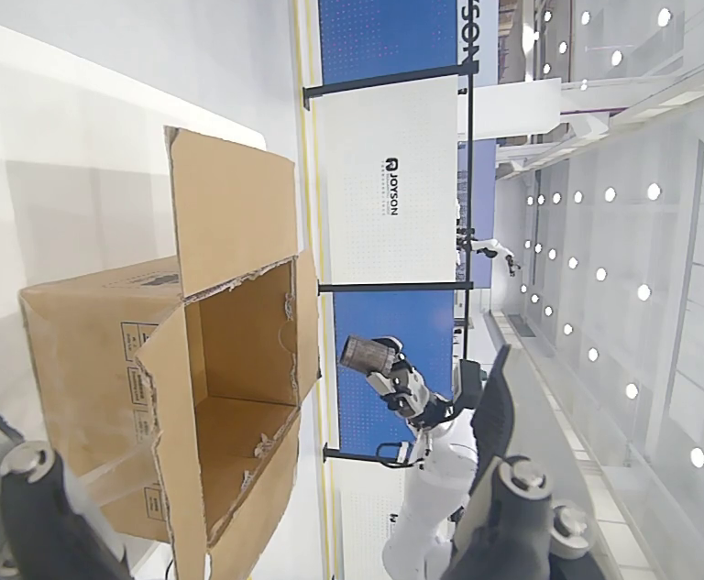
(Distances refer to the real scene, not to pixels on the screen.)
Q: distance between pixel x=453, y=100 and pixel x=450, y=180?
Around 51.5 centimeters.
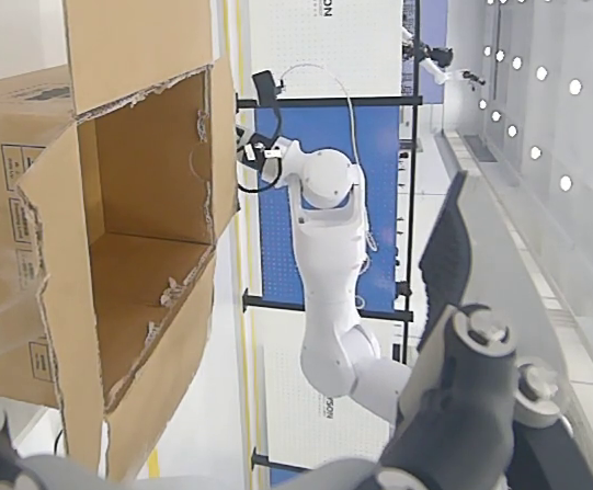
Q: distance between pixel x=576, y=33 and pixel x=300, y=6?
Around 487.2 centimeters.
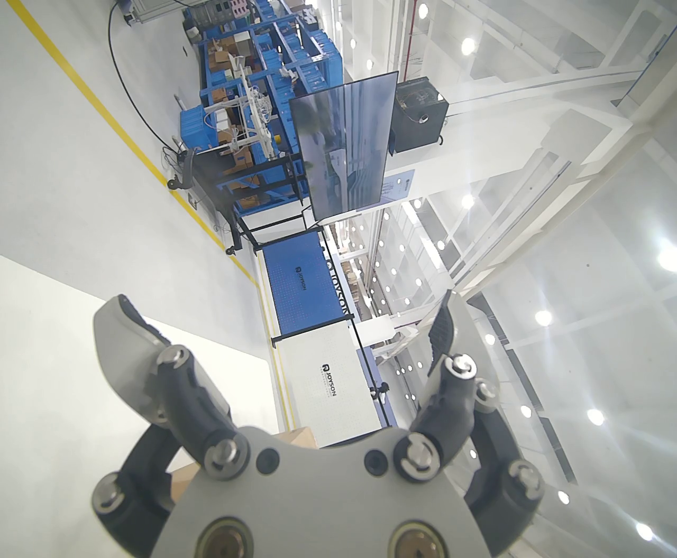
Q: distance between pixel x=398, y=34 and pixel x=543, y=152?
Around 294.6 centimeters.
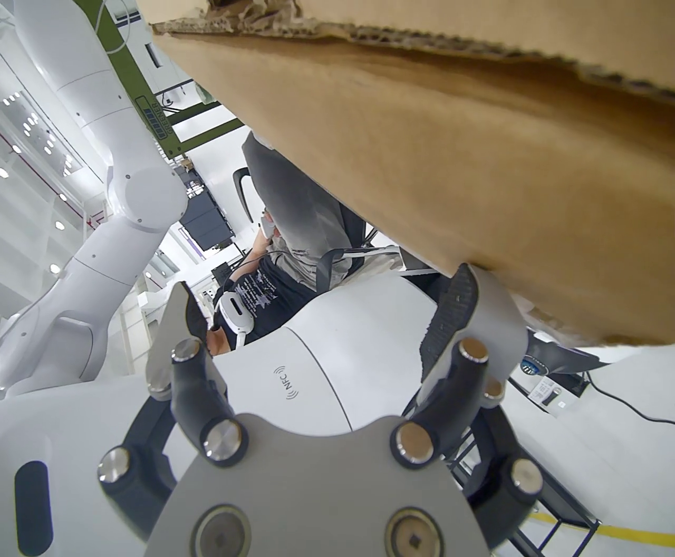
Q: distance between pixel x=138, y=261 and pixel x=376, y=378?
Around 40.4 centimeters.
